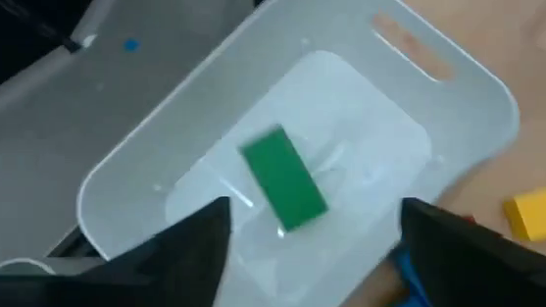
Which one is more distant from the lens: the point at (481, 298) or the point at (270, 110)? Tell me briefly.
I'd go with the point at (270, 110).
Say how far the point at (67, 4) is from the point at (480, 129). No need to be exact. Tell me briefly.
It comes to 1.31 m.
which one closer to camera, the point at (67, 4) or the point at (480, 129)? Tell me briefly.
The point at (480, 129) is the nearer one.
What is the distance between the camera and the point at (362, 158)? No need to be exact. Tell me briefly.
Roughly 0.22 m.
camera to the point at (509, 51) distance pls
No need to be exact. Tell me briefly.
It's roughly 0.23 m from the lens.
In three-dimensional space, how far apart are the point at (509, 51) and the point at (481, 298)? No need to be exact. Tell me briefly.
Looks like 0.24 m.
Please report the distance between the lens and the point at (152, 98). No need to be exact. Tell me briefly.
About 1.10 m from the camera.
